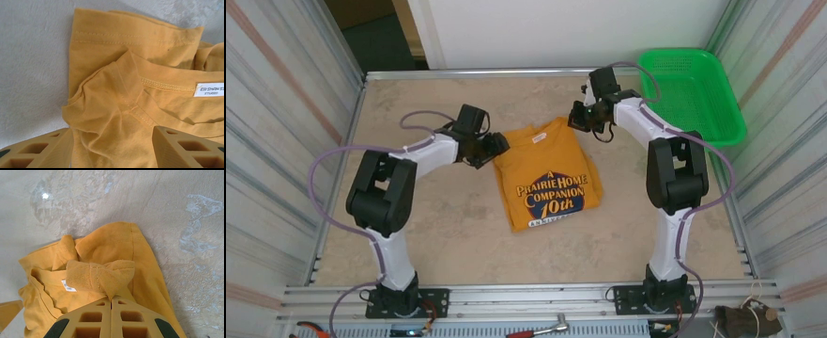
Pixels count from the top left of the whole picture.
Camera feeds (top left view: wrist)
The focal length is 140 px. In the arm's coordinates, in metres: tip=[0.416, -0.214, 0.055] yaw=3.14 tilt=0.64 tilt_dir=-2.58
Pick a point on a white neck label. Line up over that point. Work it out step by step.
White neck label: pixel (210, 89)
Where the gripper would land: (103, 126)
Gap right in the image ~ 0.131 m
Gap up in the image ~ 0.018 m
Image right, in the arm's axes = (cos(yaw), sin(yaw)) = (cos(3.14), sin(3.14)) = (-1.000, 0.002)
Image up, in the arm's axes = (-sin(yaw), cos(yaw)) = (-0.002, -1.000)
Move = gap right * image right + gap up * image up = 0.131 * (-1.000, 0.002) + 0.018 * (-0.002, -1.000) = (-0.131, -0.018) m
Target = tip + move = (0.416, -0.214) + (-0.131, -0.018) = (0.285, -0.232) m
Distance to move = sqrt((-0.131)**2 + (-0.018)**2) = 0.132 m
Lined up to begin with (within 0.02 m)? 0.132 >= 0.02, so no
